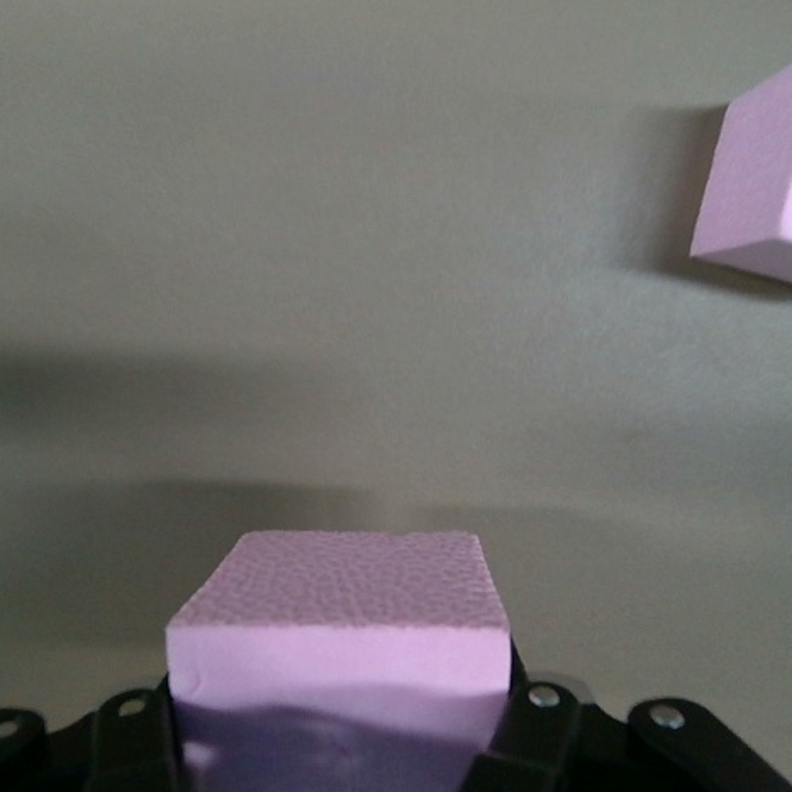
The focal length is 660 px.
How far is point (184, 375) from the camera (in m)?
0.26
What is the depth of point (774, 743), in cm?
27.5
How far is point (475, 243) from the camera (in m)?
0.26
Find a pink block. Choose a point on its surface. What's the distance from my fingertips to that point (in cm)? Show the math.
Where the fingertips would meet: pixel (355, 631), depth ≈ 16.4 cm
Pink block: pixel (340, 660), depth ≈ 11.8 cm
Ahead = object depth - fingertip depth = 11.8 - 16.4 = -4.6 cm
Right of the fingertips ≈ 0.0 cm
Down from the fingertips ≈ -1.1 cm
Straight-line distance = √(ahead² + right² + down²) = √((-4.6)² + 0.0² + (-1.1)²) = 4.7 cm
